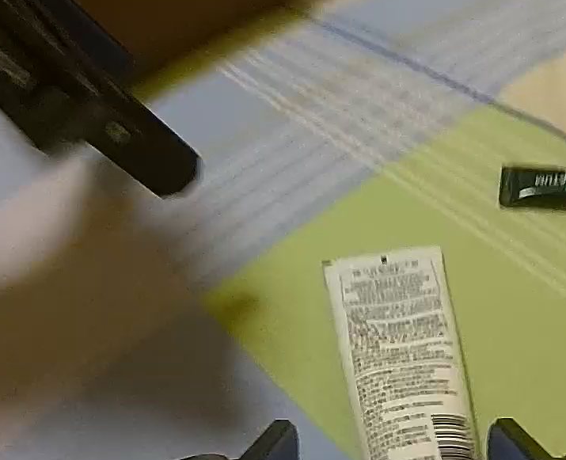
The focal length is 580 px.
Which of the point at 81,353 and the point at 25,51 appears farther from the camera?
the point at 81,353

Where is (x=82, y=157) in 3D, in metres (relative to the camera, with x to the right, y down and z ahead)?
(-0.115, -0.042, 0.319)

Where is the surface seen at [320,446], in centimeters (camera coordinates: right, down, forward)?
(1.1, 7.0, 18.1)

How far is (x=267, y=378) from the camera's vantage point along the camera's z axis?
202mm

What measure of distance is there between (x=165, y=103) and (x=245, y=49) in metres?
0.066

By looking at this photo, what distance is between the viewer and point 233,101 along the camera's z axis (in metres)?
0.327

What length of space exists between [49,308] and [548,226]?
0.219 m

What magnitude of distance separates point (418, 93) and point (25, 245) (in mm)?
218

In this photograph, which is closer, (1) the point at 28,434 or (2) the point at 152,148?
(2) the point at 152,148

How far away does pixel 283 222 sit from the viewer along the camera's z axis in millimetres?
253

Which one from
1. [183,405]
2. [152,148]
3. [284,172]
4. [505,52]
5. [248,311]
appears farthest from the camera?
[505,52]

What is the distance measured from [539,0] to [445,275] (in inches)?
9.80

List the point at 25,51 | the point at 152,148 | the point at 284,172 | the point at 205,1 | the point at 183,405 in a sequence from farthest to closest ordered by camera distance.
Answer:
1. the point at 205,1
2. the point at 284,172
3. the point at 183,405
4. the point at 152,148
5. the point at 25,51

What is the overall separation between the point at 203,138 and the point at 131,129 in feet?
0.456

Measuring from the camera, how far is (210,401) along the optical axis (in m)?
0.201

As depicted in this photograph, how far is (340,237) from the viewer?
0.241m

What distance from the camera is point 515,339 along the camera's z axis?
0.191 metres

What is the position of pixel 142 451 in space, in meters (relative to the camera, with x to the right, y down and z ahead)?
(-0.052, 0.076, 0.192)

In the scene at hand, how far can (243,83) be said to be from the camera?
1.108 feet

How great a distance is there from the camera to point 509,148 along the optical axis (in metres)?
0.257

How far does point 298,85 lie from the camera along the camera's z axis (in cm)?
32.5

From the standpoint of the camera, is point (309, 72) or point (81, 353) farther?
point (309, 72)

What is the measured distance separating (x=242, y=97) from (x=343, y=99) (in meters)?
0.059
